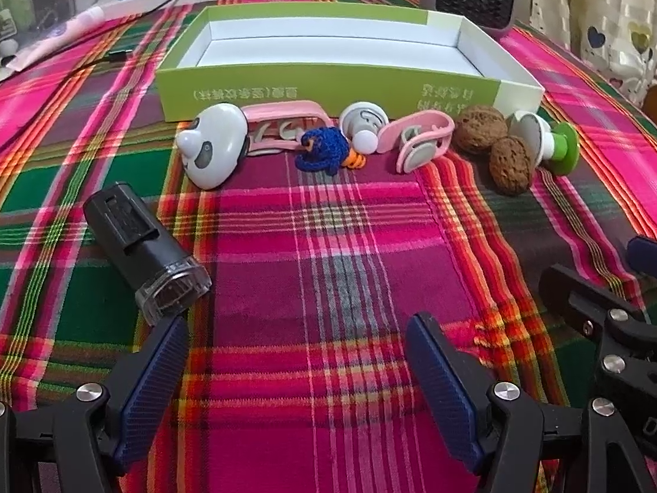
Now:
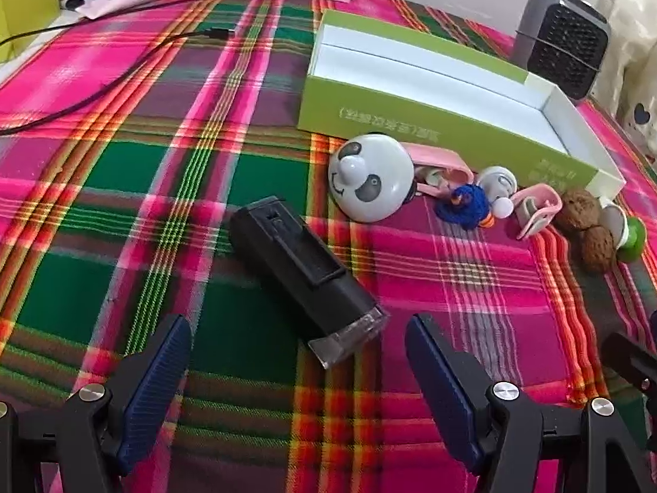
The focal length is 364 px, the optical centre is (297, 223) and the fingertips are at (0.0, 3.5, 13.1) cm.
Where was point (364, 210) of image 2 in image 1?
[204, 177]
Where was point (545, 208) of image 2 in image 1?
[430, 133]
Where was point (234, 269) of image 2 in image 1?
[96, 253]
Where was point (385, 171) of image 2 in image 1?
[217, 136]
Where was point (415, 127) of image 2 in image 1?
[267, 89]
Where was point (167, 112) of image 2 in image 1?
[66, 136]
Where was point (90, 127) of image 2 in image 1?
[7, 164]
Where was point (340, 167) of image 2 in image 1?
[178, 143]
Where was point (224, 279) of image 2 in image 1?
[87, 263]
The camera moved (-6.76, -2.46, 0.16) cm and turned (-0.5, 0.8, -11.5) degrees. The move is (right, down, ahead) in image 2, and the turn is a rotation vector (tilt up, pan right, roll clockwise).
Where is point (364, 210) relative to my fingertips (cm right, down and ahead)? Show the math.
Same point in image 1: (204, 177)
Lens distortion: small
Corrected for the turn = (204, 177) rotated by (0.5, -0.8, 11.5) degrees = (210, 155)
Shift in x = 210 - 364 = -154 px
Pixels from centre = 210 - 297 = -87 px
Depth = (focal length · move right - pixels from centre · move ahead) / shift = (364 · (-6.76) - (-87) · 0.16) / (-154) = (-2460.64 - (-13.92)) / (-154) = -2446.72 / (-154) = 15.9 cm
Right of the camera = (x - centre x) · depth / focal length = (364 - 297) · 15.9 / 364 = 2.9 cm
Down from the camera = (y - centre y) · depth / focal length = (210 - 223) · 15.9 / 364 = -0.6 cm
Offset = (right, down, depth) - fingertips = (2.9, -0.6, 15.9) - (0.0, 3.5, 13.1) = (2.9, -4.1, 2.8) cm
Would closing now pinch that exact spot? no
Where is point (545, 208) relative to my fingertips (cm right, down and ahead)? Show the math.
Same point in image 1: (430, 133)
Lens distortion: too large to triangulate
Depth ≈ 16.9 cm
Right of the camera ≈ 13.9 cm
Down from the camera ≈ -0.9 cm
Offset = (right, down, depth) - fingertips = (13.9, -0.9, 16.9) - (0.0, 3.5, 13.1) = (13.9, -4.4, 3.8) cm
Would closing now pinch that exact spot? no
